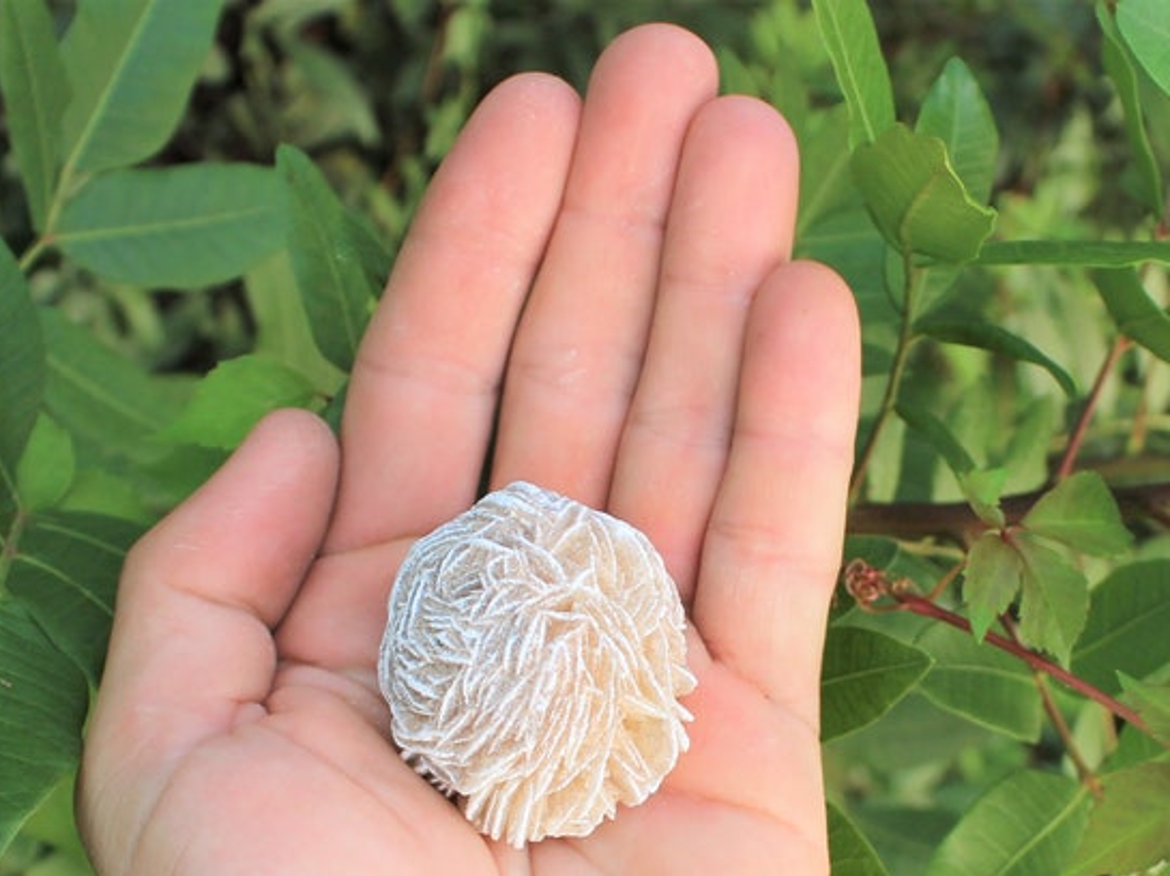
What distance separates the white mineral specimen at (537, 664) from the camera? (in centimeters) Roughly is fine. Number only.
38
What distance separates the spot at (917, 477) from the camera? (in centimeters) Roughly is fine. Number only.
48
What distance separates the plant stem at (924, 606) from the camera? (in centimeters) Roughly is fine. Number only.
39
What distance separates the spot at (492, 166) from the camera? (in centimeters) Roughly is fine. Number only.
42
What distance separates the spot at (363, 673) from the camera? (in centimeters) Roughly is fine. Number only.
41
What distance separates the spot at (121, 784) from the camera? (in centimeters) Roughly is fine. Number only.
37
